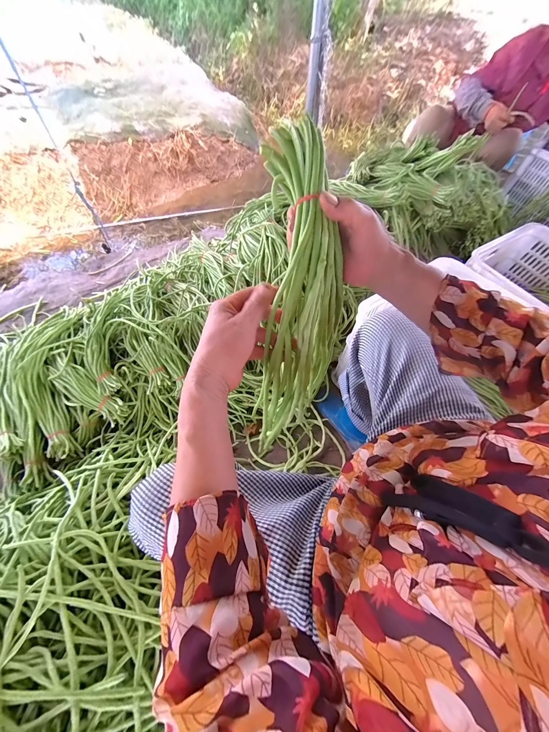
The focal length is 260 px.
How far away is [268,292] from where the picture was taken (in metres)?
0.26

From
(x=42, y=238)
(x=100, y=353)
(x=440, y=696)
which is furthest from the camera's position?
(x=42, y=238)

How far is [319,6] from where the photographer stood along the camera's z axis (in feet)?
3.44

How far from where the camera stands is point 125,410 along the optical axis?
27.92 inches

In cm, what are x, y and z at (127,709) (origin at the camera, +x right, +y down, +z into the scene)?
(-24.2, 56.7, 43.3)

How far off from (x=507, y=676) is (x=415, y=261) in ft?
1.00

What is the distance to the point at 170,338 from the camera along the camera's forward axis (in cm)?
73.9

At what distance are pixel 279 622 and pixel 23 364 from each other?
87.3cm

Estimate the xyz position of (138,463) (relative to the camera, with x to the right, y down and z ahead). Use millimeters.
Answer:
(-346, 249, 666)

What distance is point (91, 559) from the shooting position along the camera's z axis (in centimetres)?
53.9

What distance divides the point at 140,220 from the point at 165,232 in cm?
23.4

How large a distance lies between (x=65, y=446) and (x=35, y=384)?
7.81 inches

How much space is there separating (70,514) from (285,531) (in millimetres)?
508

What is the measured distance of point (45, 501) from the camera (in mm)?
610

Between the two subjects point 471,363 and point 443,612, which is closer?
point 443,612

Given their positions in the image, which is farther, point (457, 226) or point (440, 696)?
point (457, 226)

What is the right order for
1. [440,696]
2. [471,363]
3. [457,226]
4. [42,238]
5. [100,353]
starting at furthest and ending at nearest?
[42,238] → [457,226] → [100,353] → [471,363] → [440,696]

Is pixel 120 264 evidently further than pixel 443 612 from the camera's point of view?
Yes

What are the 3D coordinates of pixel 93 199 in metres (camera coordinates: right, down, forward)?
(-1.481, -1.362, 2.151)

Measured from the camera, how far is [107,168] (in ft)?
6.88

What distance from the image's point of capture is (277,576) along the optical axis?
286 millimetres

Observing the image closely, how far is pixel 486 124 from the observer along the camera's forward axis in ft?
3.80

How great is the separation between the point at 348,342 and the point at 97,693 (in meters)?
0.82
